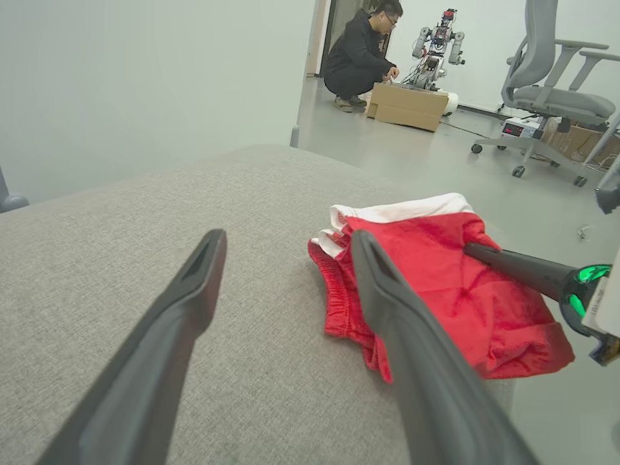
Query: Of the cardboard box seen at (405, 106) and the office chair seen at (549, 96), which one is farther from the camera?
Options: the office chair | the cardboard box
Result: the cardboard box
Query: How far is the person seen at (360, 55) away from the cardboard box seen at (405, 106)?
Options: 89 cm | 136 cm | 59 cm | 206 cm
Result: 59 cm
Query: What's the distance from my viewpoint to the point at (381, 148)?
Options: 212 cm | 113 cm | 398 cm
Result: 212 cm
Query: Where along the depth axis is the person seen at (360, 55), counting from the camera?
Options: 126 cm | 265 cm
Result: 265 cm
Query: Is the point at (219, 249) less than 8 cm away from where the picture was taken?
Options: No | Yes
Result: No
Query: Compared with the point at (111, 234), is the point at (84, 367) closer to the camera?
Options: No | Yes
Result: Yes
